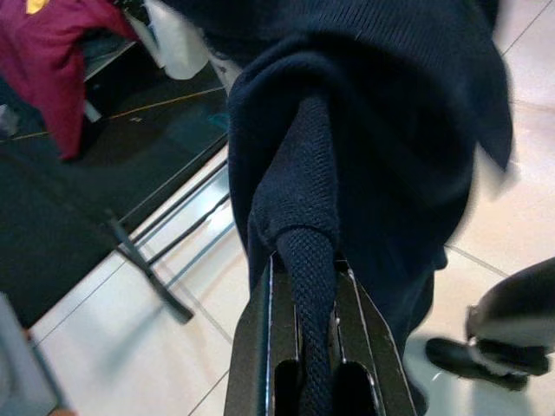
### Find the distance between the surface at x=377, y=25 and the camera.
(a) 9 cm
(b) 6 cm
a

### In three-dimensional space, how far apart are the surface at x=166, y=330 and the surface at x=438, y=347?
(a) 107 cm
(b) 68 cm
b

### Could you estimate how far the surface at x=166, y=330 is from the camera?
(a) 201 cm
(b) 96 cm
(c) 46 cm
b

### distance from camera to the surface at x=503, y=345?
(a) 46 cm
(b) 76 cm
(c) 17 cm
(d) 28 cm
a

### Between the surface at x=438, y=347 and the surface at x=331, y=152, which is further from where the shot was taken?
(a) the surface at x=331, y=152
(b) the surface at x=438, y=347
b

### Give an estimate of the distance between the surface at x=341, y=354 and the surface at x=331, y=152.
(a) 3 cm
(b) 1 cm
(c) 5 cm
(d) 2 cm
c

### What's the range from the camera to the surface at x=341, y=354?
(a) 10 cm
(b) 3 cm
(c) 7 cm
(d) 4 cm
c

